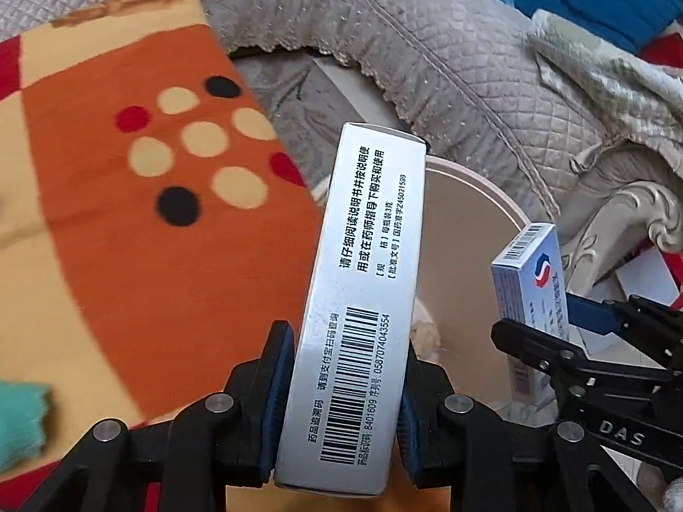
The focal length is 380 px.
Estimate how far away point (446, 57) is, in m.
0.72
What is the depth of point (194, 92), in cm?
26.9
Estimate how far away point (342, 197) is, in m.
0.11
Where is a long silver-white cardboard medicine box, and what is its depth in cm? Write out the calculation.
Location: (360, 309)
Edge pixels: (306, 303), (411, 321)
Span in the image = √((411 - 306)² + (321 - 303)²) = 107 px
Physical span ≈ 2.8 cm
Depth = focal length × physical span / span in the image = 380 × 2.8 / 107 = 9.9 cm
